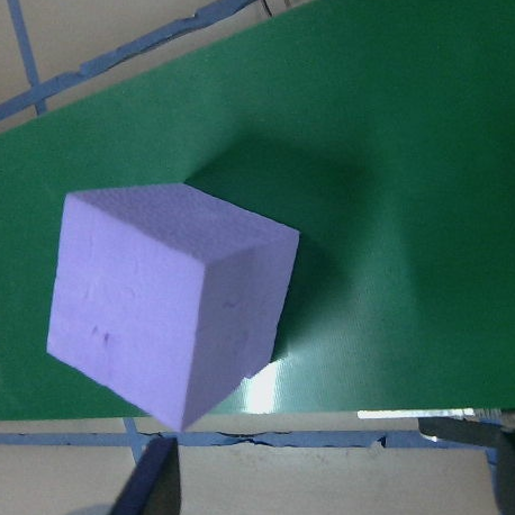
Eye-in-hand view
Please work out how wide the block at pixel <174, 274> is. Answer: Roughly 8.1 centimeters.
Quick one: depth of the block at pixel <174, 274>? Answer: About 14.9 centimeters.
